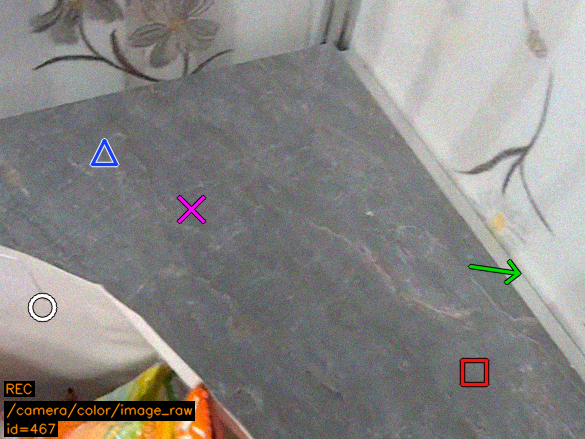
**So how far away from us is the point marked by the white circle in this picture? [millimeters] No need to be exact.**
275 mm

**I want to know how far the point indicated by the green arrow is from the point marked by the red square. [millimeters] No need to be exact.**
134 mm

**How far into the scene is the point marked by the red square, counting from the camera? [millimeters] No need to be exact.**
534 mm

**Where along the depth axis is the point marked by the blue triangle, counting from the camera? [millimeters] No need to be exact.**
608 mm

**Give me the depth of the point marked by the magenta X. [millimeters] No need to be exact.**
585 mm

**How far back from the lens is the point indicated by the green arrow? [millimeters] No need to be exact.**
616 mm

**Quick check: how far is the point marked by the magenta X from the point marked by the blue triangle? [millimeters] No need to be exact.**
101 mm

